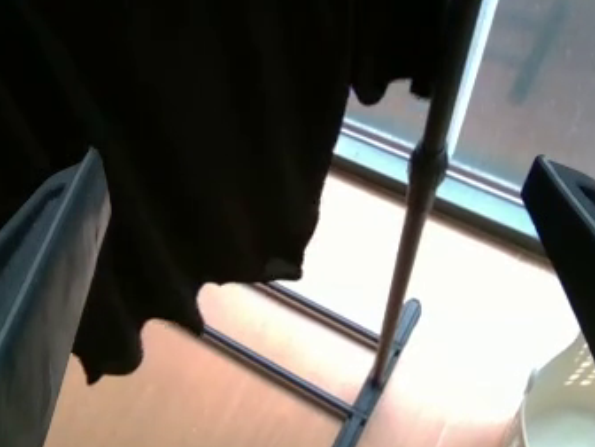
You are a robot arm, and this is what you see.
What's the distance between the spot at <195, 387> and the spot at <293, 348>?
(a) 35.4 cm
(b) 21.6 cm
(c) 95.9 cm
(d) 58.3 cm
(b) 21.6 cm
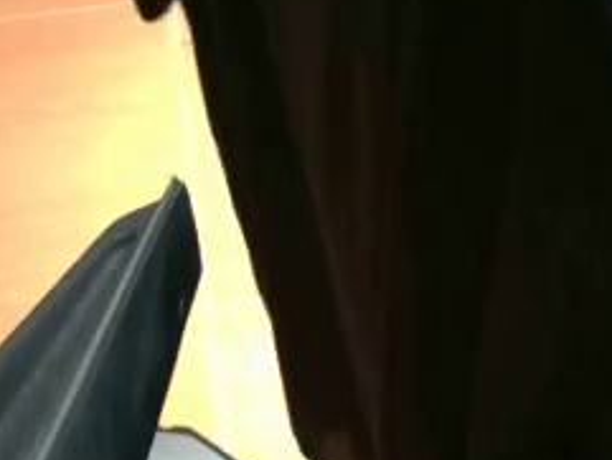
What's the distance between the spot at <125, 108> and the spot at <102, 199>?
(a) 21.9 cm
(b) 14.9 cm
(c) 10.2 cm
(a) 21.9 cm
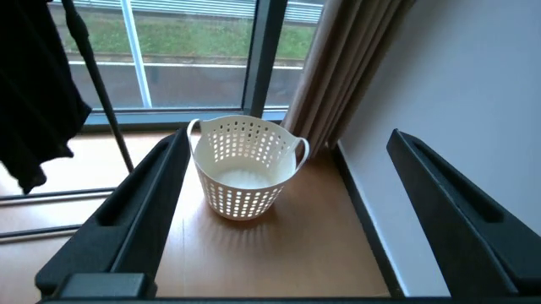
What's the distance between the spot at <15, 243> and the spot at <403, 79>?
(a) 678.6 cm
(b) 150.6 cm
(c) 70.9 cm
(d) 319.7 cm
(b) 150.6 cm
